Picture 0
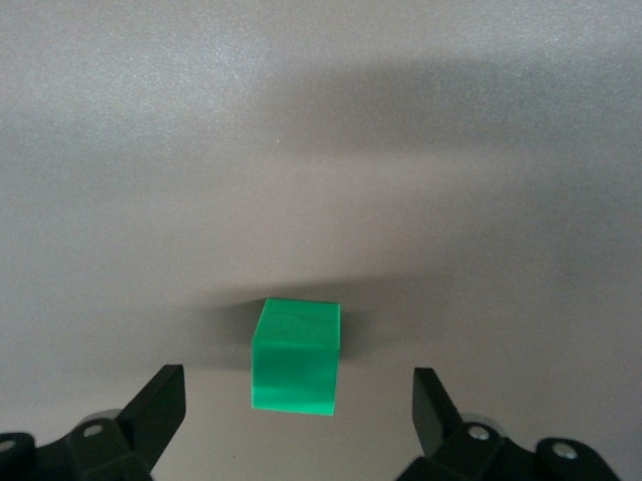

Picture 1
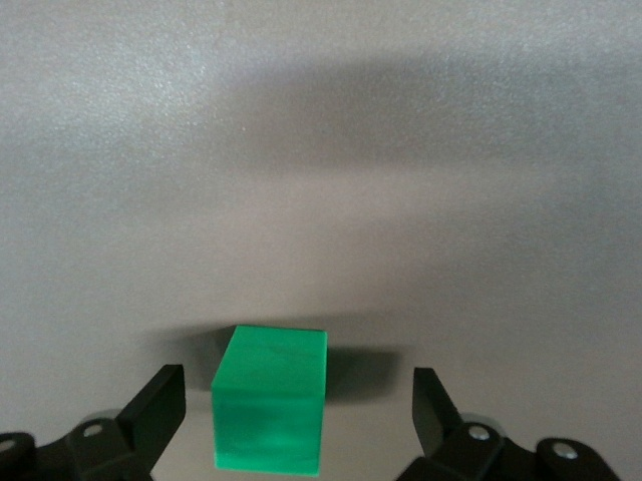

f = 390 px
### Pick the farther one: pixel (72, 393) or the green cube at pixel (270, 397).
pixel (72, 393)

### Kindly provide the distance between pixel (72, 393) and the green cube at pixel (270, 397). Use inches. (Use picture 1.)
3.5 in

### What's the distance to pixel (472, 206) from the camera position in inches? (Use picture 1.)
4.9 in

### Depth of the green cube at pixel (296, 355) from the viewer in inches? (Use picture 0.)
5.7 in

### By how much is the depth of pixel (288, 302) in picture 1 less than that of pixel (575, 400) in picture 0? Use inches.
2.0 in

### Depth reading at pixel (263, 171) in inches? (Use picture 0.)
6.0 in

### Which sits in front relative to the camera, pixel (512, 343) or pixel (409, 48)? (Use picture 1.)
pixel (409, 48)

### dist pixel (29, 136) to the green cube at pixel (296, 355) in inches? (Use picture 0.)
5.2 in

